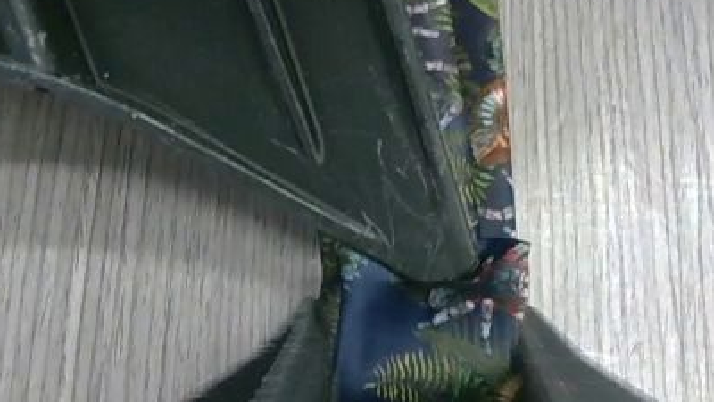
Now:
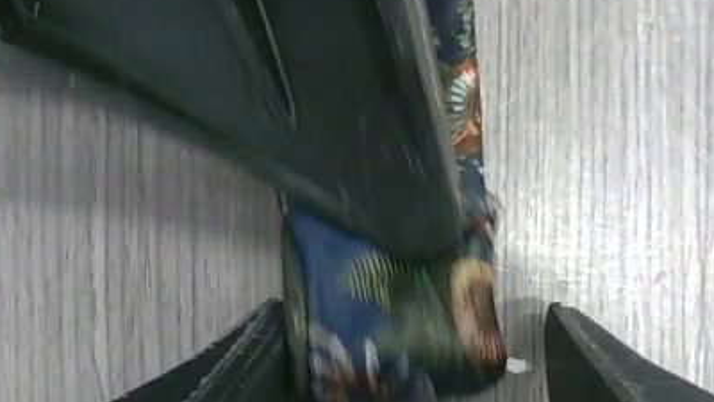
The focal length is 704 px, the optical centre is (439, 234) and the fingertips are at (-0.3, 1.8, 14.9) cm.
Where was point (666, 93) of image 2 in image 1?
[632, 170]
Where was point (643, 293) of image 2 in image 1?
[621, 364]
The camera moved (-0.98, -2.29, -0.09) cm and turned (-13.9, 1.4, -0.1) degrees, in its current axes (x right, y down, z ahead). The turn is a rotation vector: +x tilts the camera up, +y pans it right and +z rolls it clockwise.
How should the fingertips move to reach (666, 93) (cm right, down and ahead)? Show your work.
In image 1: (632, 170)
Lens distortion: small
Without the rotation = (632, 170) rotated by (13.9, -1.4, 0.1) degrees = (624, -8)
Parallax in y = -8 - 93 = -101 px
Pixels from centre = -8 - 234 = -242 px
Depth = (focal length * move down - pixels from centre * move ahead) / parallax = (704 * (-2.29) - (-242) * (-0.09)) / (-101) = (-1612.16 - 21.78) / (-101) = -1633.94 / (-101) = 16.2 cm
Right of the camera = (x - centre x) * depth / focal length = (666 - 439) * 16.2 / 704 = 5.2 cm
Down from the camera = (y - centre y) * depth / focal length = (93 - 234) * 16.2 / 704 = -3.2 cm
Offset = (right, down, depth) - fingertips = (5.2, -3.2, 16.2) - (-0.3, 1.8, 14.9) = (5.5, -5.0, 1.3) cm
Between the fingers? no
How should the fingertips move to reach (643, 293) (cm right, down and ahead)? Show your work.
In image 1: (621, 364)
Lens distortion: small
Without the rotation = (621, 364) rotated by (13.9, -1.4, 0.1) degrees = (600, 192)
Parallax in y = 192 - 293 = -101 px
Pixels from centre = 192 - 234 = -42 px
Depth = (focal length * move down - pixels from centre * move ahead) / parallax = (704 * (-2.29) - (-42) * (-0.09)) / (-101) = (-1612.16 - 3.78) / (-101) = -1615.94 / (-101) = 16.0 cm
Right of the camera = (x - centre x) * depth / focal length = (643 - 439) * 16.0 / 704 = 4.6 cm
Down from the camera = (y - centre y) * depth / focal length = (293 - 234) * 16.0 / 704 = 1.3 cm
Offset = (right, down, depth) - fingertips = (4.6, 1.3, 16.0) - (-0.3, 1.8, 14.9) = (4.9, -0.5, 1.1) cm
Between the fingers? maybe
